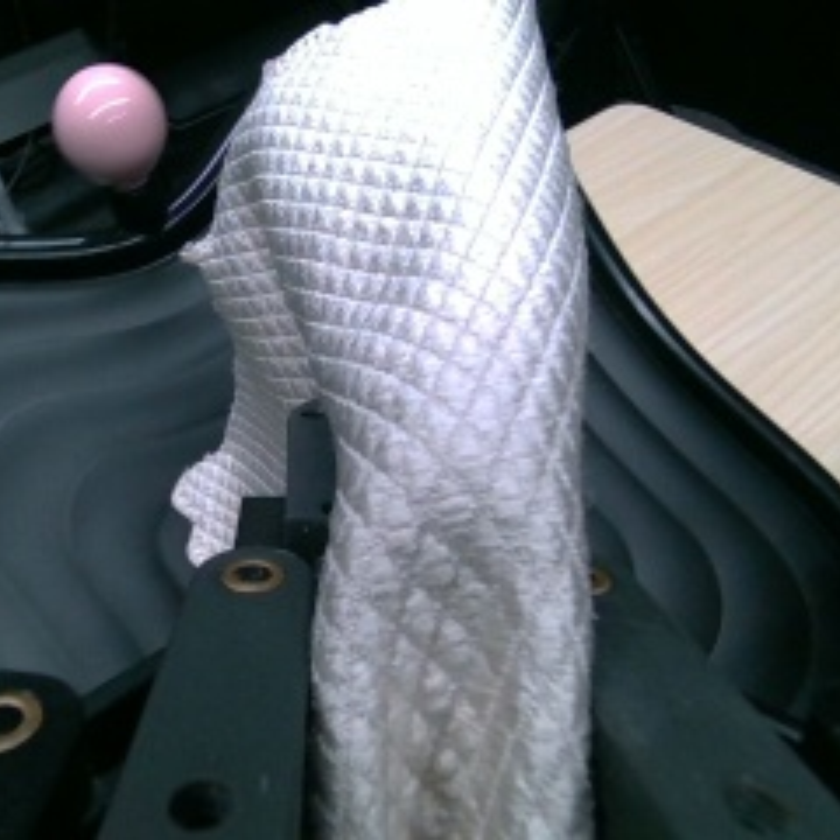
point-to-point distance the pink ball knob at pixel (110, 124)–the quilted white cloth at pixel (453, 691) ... 18.6 cm
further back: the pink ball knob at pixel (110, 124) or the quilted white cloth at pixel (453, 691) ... the pink ball knob
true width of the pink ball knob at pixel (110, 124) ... 3.1 cm
